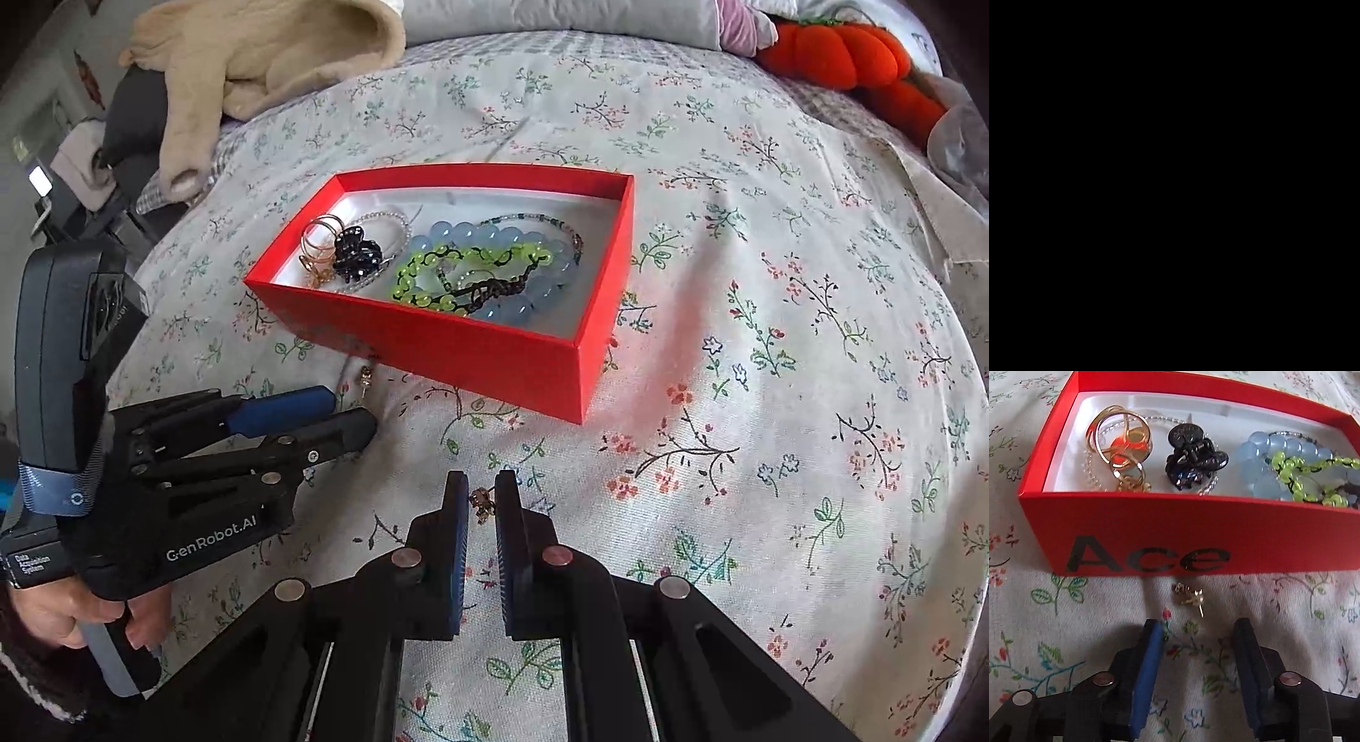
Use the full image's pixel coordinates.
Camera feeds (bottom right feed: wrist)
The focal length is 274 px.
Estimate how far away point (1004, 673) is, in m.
0.085
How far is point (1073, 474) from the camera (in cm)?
10.1
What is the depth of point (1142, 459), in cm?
10.9
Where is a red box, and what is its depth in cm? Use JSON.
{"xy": [1237, 541], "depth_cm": 10.8}
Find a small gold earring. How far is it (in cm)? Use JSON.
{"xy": [1189, 594], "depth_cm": 12.9}
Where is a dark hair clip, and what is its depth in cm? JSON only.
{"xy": [1196, 459], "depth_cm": 10.2}
